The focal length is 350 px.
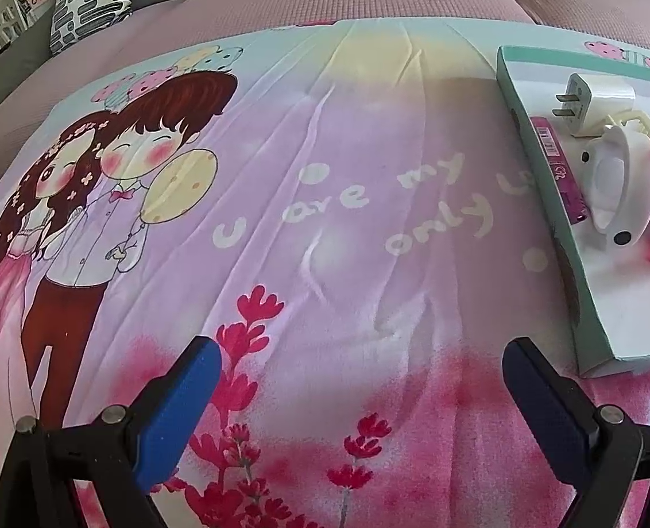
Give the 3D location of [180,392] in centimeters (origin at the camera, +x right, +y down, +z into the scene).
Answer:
(-4.1, 3.6, 8.8)

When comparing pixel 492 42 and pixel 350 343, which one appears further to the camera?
pixel 492 42

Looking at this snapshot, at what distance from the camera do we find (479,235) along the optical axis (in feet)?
0.54

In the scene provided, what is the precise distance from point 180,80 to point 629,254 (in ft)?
1.31

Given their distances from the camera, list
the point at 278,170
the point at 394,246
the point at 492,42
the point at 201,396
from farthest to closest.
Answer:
1. the point at 492,42
2. the point at 278,170
3. the point at 394,246
4. the point at 201,396

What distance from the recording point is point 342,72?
0.26 metres

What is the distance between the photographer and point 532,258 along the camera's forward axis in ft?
0.49

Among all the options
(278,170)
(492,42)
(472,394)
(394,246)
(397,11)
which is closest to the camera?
(472,394)

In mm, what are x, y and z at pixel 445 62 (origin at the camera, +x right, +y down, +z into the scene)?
(96, -164, 242)

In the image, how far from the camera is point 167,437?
0.08 m

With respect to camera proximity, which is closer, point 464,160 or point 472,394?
point 472,394

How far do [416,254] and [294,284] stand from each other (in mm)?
60

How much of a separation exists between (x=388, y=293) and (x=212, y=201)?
0.12 metres

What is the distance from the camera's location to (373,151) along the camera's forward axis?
0.675 feet

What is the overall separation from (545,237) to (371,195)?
0.10 m

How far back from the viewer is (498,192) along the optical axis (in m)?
0.17

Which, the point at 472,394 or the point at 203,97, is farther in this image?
the point at 203,97

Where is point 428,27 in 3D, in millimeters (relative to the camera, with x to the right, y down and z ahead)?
(99, -235, 284)

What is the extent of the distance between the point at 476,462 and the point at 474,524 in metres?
0.03

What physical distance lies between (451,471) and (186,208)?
0.20 metres

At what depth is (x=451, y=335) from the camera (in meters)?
0.14

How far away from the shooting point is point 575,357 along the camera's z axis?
12.2cm

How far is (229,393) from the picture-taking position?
0.15m
